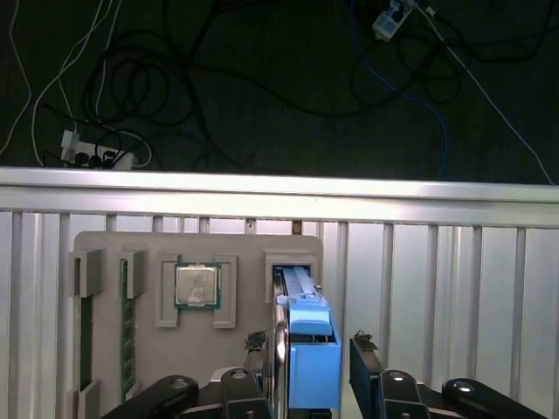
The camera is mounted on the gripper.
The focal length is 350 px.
### What's the length of the vector from the grey holder tray at [236, 349] to the disk at [306, 336]?
It's about 6.6 inches.

### gripper aperture needed for the square processor chip?
Approximately 1.3 inches.

### Of the two, the disk and the grey holder tray, which is closest to the camera?
Looks like the disk.

### I want to know how far the square processor chip is from the camera.
The depth is 10.9 inches.

